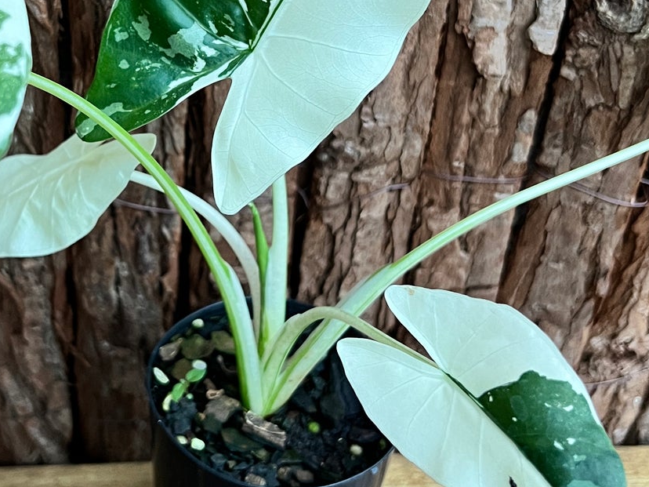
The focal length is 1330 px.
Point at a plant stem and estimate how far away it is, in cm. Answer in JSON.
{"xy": [198, 237], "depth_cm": 51.9}
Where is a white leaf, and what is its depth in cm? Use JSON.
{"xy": [496, 422], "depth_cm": 47.6}
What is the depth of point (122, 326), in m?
0.68
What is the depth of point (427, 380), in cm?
49.4
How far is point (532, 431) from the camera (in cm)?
46.6
